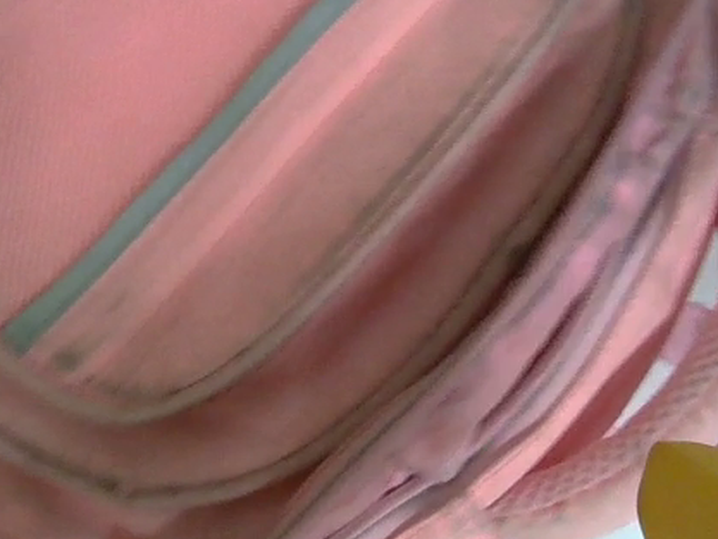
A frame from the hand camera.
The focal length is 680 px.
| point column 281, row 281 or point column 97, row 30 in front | point column 281, row 281 |
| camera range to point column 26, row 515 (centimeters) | 18.9 |
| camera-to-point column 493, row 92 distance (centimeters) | 19.1 |
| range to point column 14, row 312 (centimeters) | 17.1 |
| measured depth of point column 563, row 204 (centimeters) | 18.7 |
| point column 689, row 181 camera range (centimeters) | 19.4 |
